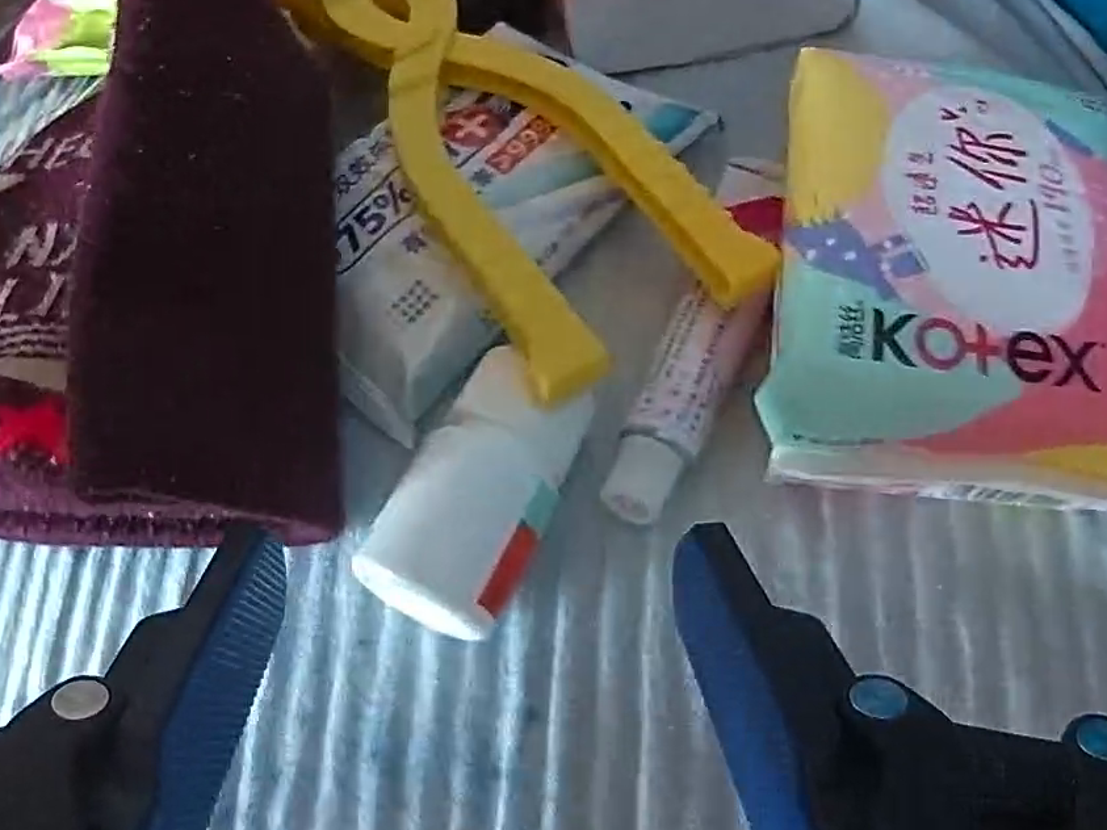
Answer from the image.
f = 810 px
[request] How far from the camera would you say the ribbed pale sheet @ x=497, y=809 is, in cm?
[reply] 12.1 cm
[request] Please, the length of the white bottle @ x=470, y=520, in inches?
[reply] 1.7 in
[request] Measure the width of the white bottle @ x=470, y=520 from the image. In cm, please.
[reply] 2.5 cm
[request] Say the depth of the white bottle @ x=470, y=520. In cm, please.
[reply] 13.1 cm
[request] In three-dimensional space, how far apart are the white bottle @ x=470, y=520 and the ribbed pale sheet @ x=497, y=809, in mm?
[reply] 52 mm
